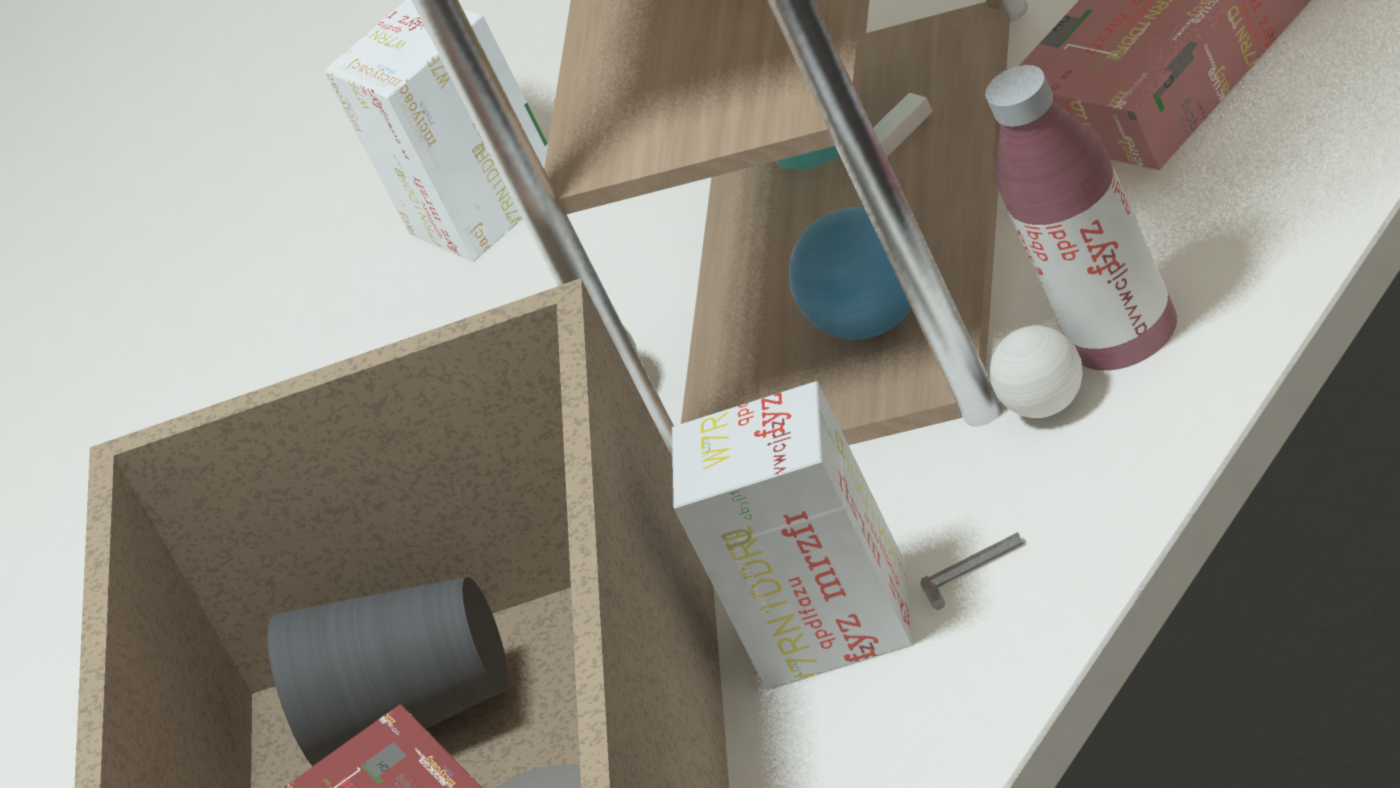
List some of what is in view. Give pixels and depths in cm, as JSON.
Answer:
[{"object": "hex key", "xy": [965, 567], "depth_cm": 303.2}, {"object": "box", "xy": [430, 132], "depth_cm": 334.2}]

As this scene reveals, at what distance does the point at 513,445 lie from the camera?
3080mm

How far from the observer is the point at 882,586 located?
298.6cm

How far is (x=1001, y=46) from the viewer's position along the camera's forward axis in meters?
3.336

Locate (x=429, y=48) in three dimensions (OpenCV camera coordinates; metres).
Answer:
(-0.143, -0.183, 3.337)

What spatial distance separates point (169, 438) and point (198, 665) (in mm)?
116

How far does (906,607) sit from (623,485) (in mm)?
156

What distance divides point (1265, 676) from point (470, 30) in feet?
3.866

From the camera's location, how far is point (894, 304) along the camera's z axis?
3152 mm

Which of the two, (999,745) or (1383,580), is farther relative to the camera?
(1383,580)

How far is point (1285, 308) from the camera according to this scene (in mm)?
3095

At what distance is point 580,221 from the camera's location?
3377 millimetres

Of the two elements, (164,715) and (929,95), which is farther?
(929,95)

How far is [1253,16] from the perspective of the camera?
10.650ft

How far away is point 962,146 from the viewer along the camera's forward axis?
3.279m

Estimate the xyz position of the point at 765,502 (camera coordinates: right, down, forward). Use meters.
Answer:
(0.031, 0.051, 2.953)

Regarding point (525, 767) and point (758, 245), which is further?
point (758, 245)

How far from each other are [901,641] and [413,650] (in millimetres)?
237
